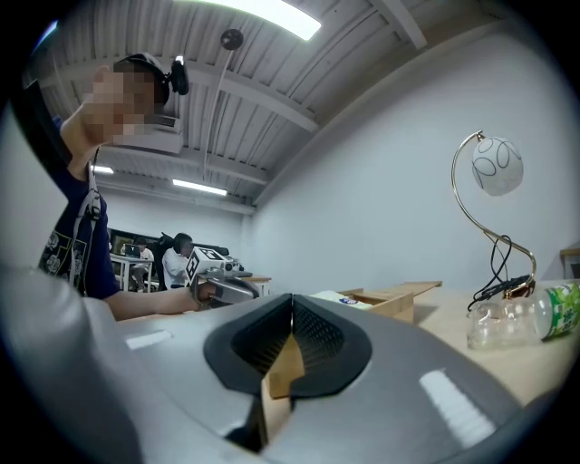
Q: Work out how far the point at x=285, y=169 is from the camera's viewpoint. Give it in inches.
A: about 95.5 in
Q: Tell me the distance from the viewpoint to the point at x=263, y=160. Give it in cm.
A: about 271.3 cm
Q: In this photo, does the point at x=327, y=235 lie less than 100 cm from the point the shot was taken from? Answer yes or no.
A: no
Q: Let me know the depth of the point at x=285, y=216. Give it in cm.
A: about 231.2 cm
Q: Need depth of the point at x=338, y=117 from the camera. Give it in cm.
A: about 140.3 cm
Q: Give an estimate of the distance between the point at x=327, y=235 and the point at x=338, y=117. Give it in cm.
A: about 151.1 cm
